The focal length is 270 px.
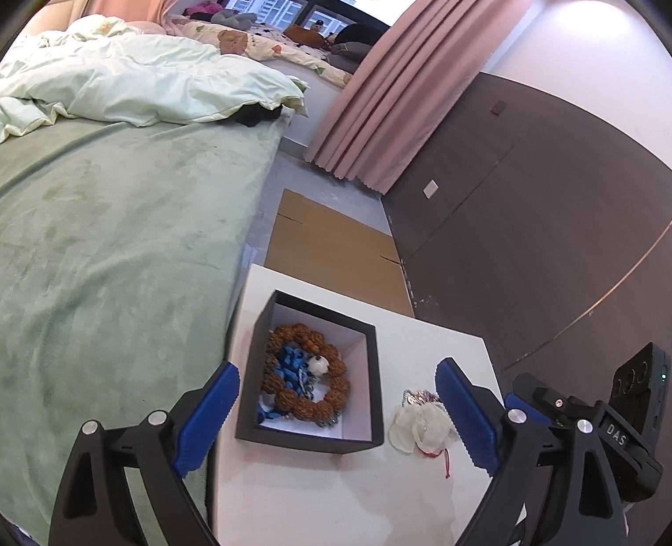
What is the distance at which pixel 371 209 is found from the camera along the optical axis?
1687 millimetres

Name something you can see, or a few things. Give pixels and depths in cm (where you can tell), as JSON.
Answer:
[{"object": "white tabletop", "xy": [320, 491], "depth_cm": 17.6}, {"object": "brown beaded bracelet", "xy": [309, 377]}, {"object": "black square cardboard box", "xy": [309, 443], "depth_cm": 16.9}]

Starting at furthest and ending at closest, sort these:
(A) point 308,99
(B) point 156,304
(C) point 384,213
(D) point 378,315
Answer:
1. (C) point 384,213
2. (A) point 308,99
3. (D) point 378,315
4. (B) point 156,304

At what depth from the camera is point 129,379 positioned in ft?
0.52

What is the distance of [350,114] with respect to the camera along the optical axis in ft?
4.44

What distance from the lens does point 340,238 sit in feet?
4.22

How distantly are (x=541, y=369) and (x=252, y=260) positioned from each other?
1008mm

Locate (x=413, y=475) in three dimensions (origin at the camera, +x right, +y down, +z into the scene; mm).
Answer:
(84, 217, 224)

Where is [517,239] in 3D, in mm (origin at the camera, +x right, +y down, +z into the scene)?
(648, -126, 811)

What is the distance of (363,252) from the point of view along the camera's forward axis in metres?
1.31

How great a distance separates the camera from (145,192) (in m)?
0.29

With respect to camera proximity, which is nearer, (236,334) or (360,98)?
(236,334)

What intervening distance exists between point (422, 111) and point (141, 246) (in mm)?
1608

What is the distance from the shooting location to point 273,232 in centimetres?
107.7

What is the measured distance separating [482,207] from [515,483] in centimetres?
117.6

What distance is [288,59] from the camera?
3.905ft

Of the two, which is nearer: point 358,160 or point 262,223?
point 262,223

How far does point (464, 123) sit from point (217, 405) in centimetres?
164.8
